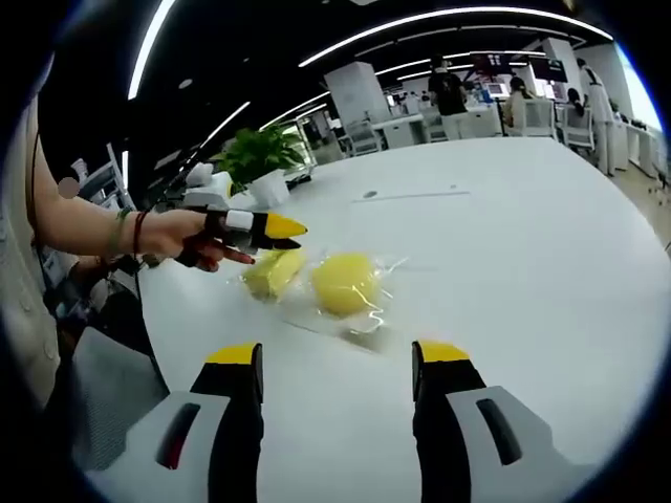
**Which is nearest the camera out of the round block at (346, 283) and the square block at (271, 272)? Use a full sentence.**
The round block at (346, 283) and the square block at (271, 272) differ in depth, and the closer of them is the round block.

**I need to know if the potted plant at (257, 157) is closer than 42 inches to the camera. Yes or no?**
yes

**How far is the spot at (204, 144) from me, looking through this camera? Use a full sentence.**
Along the camera's viewing axis, the spot at (204, 144) is 196.8 inches out.

